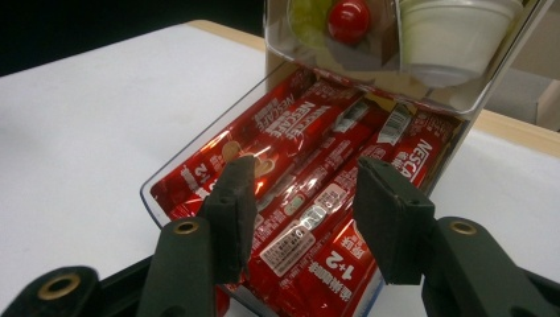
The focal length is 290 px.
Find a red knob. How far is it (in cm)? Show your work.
Pixel: (350, 20)
Edge pixels: (328, 23), (370, 23)
Apparent span = 370 - 328 = 42 px
Actual span ≈ 1.7 cm
Distance = focal length × actual span / apparent span = 290 × 1.7 / 42 = 11.7 cm
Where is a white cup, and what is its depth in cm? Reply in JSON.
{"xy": [455, 32], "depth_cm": 12.2}
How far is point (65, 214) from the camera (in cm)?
20.7
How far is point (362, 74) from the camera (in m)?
0.149
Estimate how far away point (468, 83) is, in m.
0.133
